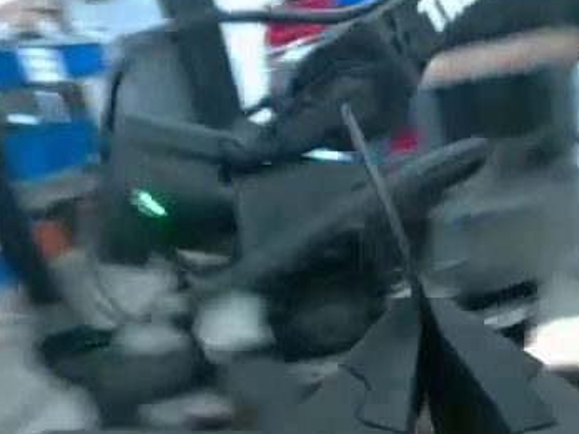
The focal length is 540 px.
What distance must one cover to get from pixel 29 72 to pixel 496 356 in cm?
404.3

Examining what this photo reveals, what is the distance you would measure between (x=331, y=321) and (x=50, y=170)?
3854 mm

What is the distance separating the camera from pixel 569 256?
7.743ft

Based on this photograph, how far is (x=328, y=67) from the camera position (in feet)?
0.853

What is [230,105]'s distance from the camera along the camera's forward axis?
0.433 m

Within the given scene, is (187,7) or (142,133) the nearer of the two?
(142,133)

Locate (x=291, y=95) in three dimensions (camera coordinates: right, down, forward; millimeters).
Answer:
(2, -58, 262)

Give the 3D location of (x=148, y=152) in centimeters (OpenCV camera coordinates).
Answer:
(-6.4, -3.0, 26.3)

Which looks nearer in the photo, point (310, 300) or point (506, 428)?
point (506, 428)

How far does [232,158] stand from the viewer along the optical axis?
0.266m

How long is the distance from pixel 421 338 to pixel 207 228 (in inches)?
7.34

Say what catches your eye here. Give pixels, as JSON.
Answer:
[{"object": "thin utensil", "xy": [376, 190]}]

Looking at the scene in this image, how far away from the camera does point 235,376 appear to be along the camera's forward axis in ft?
0.679

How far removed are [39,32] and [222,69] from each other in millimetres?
4098

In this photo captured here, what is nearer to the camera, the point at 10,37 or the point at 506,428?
the point at 506,428

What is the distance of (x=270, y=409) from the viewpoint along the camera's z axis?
0.199 metres

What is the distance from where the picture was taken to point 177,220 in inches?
10.23

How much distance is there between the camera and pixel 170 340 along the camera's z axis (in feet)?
0.764
